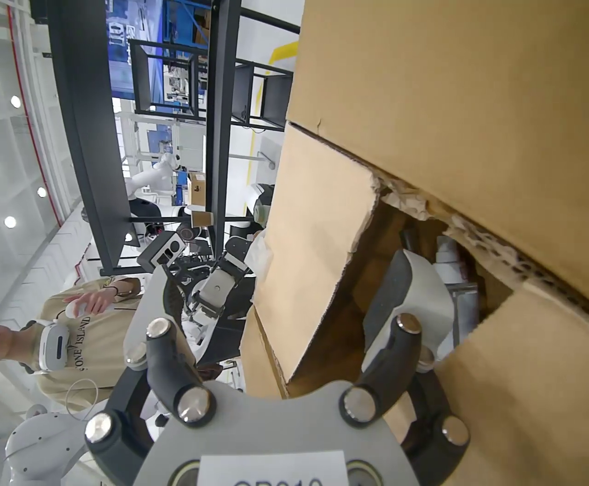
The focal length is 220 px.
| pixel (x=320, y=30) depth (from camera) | 0.119 m |
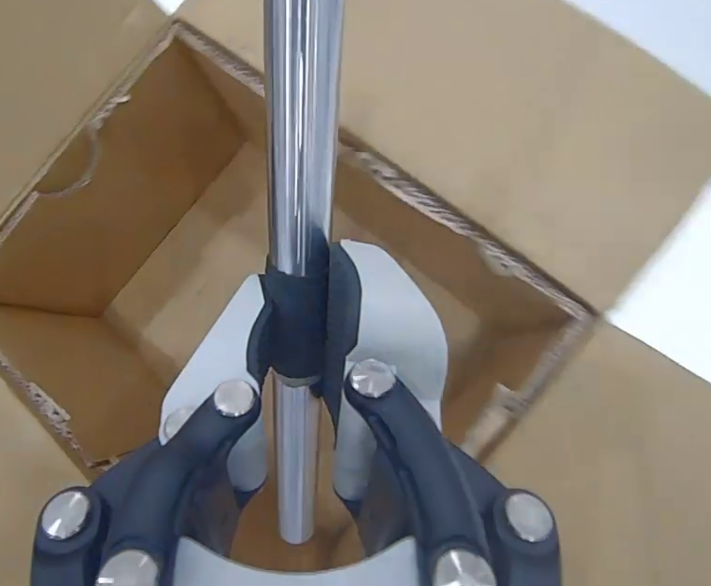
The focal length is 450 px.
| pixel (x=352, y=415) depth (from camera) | 0.085 m |
